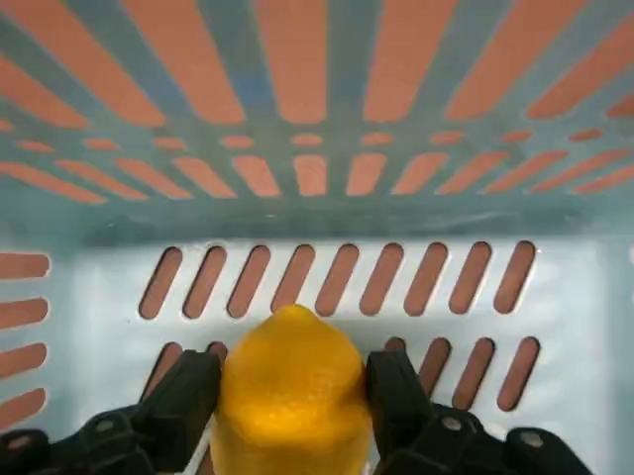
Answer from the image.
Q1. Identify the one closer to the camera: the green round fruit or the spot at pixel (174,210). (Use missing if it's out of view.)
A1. missing

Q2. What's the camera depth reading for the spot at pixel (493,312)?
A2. 18.6 cm.

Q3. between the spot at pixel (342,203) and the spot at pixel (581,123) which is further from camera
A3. The spot at pixel (342,203).

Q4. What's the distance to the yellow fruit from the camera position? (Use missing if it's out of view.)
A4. 11.8 cm.

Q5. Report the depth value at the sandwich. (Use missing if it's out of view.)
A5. missing

